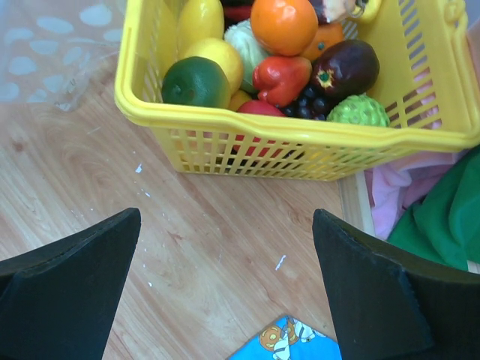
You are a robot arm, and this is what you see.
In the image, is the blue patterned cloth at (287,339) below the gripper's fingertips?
Yes.
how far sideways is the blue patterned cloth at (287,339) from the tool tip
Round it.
Right by 7 cm.
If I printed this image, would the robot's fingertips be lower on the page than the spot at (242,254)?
No.
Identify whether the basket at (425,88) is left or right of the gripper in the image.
Right.
